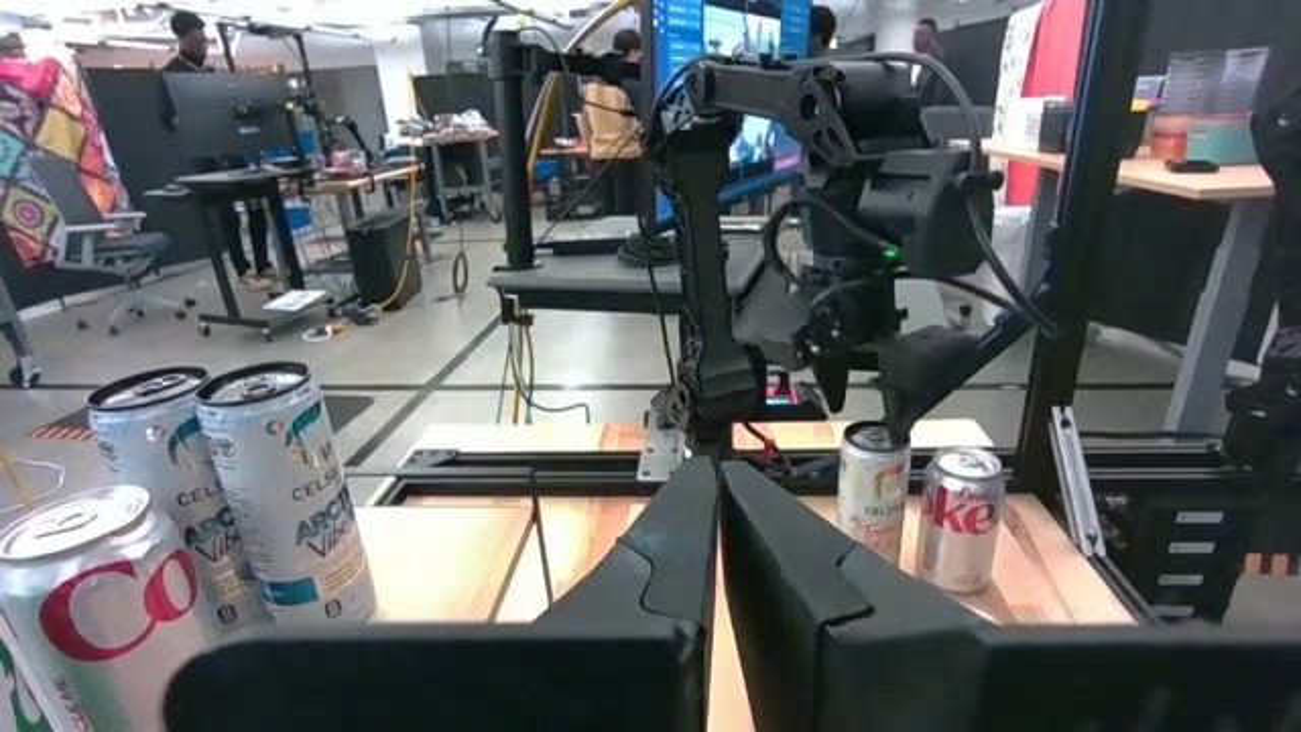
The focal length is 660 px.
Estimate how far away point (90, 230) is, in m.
3.938
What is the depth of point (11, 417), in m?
2.911
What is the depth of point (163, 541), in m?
0.296
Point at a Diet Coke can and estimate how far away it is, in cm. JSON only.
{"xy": [956, 519], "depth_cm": 56.3}
